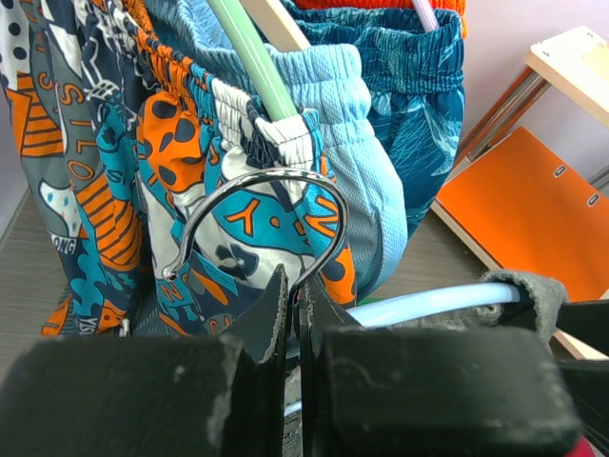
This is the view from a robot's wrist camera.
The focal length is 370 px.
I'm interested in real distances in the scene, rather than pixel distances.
d(the spot at (x=352, y=233), the spot at (x=49, y=24)):
21.4 cm.
the spot at (x=49, y=165) range from camera:
33.8 cm.
the spot at (x=354, y=44) depth:
25.8 cm.
measured depth of the spot at (x=352, y=233):
20.2 cm.
lens-to-spot at (x=451, y=215) distance:
67.4 cm.
the spot at (x=525, y=25) z distance from camera:
62.1 cm.
lens-to-spot at (x=49, y=24) distance:
21.6 cm.
